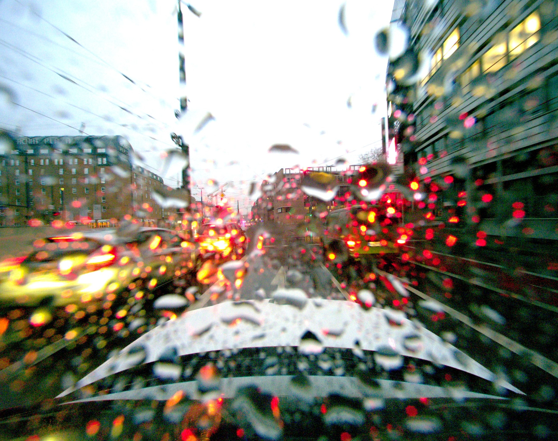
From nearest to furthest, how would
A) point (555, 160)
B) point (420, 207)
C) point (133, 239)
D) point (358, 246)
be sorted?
1. point (133, 239)
2. point (358, 246)
3. point (555, 160)
4. point (420, 207)

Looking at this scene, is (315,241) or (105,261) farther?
(315,241)

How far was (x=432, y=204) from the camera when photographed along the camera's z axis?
763 inches

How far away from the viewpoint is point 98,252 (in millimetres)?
3077

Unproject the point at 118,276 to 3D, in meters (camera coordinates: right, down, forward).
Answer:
(-2.49, 0.85, 3.15)

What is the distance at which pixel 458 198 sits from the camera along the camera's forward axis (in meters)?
17.2

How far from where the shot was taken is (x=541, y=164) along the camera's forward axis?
1053 centimetres

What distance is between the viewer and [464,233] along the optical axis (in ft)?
46.6

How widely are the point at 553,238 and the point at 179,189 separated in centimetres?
1784

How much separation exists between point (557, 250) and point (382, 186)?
1378cm

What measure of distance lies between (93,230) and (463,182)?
72.7ft

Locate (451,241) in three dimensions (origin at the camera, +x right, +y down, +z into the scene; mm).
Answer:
(9620, 1242, 11913)

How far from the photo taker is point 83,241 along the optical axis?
3060 millimetres

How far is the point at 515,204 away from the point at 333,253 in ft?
43.4

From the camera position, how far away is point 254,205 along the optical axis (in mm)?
19653

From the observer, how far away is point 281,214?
7916 cm

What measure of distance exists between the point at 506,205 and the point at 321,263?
13.1m

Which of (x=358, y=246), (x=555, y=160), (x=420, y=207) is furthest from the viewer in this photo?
(x=420, y=207)

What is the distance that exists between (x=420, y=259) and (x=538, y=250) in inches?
485

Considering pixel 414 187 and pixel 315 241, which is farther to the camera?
pixel 414 187

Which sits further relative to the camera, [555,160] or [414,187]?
[414,187]

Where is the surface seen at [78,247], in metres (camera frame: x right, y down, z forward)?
(-2.89, 0.39, 2.96)

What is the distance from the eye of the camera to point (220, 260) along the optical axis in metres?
8.31
